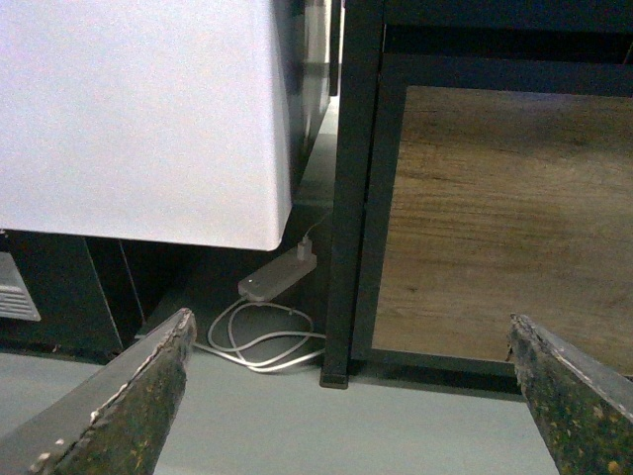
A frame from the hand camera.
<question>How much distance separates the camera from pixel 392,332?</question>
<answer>0.631 metres</answer>
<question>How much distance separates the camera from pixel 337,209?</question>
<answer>0.522 metres</answer>
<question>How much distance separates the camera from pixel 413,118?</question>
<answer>0.442 metres</answer>
